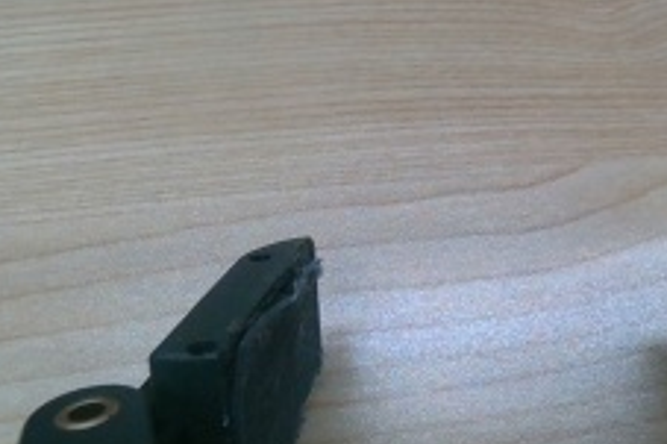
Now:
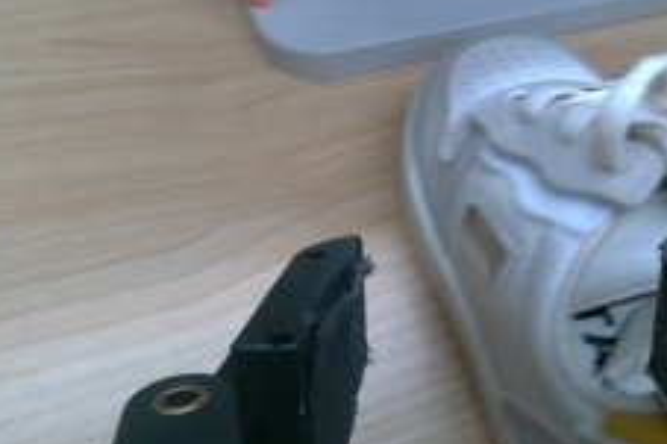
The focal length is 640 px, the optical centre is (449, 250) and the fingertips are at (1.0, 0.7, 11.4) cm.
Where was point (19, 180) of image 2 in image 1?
[329, 67]
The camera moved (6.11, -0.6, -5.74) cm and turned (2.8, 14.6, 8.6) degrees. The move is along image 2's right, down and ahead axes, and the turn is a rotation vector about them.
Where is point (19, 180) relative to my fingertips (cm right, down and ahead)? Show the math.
Match in image 1: (329, 67)
Lens distortion: small
Without the rotation = (329, 67) rotated by (-2.8, -14.6, -8.6) degrees = (124, 120)
Shift in x = 124 - 19 = 105 px
Pixels from centre = 124 - 449 = -325 px
Depth = (focal length × move right - pixels from centre × move ahead) / shift = (640 × 6.11 - (-325) × (-5.74)) / 105 = (3910.4 - 1865.5) / 105 = 2044.9 / 105 = 19.5 cm
Right of the camera ≈ -13.3 cm
Down from the camera ≈ -2.1 cm
From the fingertips = (right, down, depth) - fingertips = (-13.3, -2.1, 19.5) - (1.0, 0.7, 11.4) = (-14.3, -2.8, 8.1) cm
Would the fingertips close on that exact spot? no
